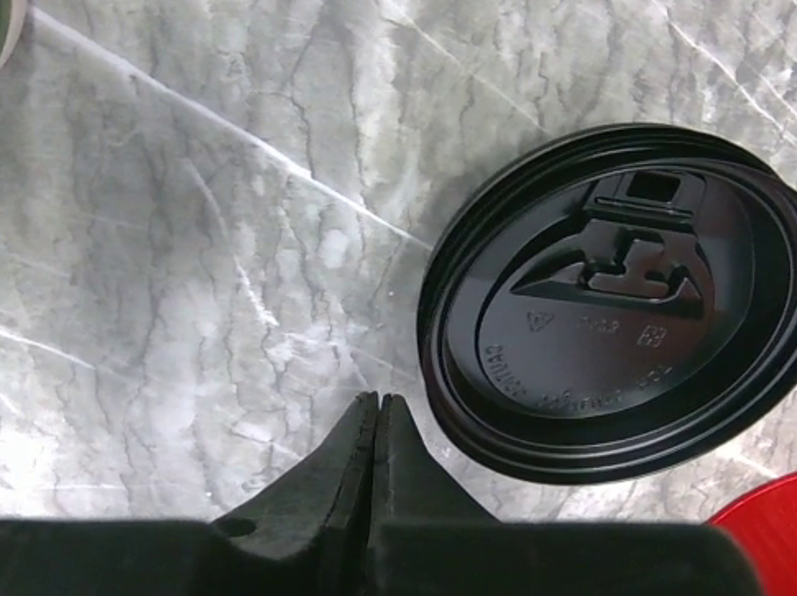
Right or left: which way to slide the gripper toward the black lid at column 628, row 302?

Right for the black lid at column 628, row 302.

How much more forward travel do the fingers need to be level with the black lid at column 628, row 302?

That'd be 0.9 inches.

